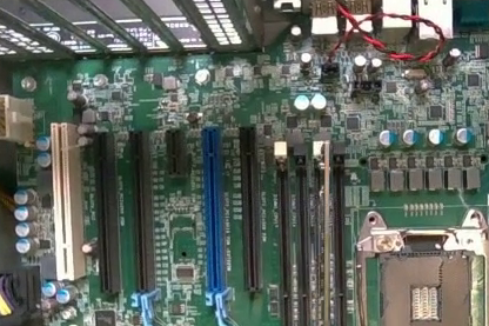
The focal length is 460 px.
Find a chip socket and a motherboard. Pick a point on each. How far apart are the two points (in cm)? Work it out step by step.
Chip socket: at (427, 323), depth: about 25.8 cm
Motherboard: at (236, 219), depth: about 26.2 cm
Offset in the image plane: about 12.1 cm
Depth offset = 26.2 - 25.8 = 0.4 cm
Total distance = sqrt(offset in the image plane^2 + depth offset^2) = sqrt(12.1^2 + 0.4^2) = 12.1 cm
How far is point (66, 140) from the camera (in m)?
0.25
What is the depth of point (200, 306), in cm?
26.5
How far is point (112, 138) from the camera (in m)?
0.26
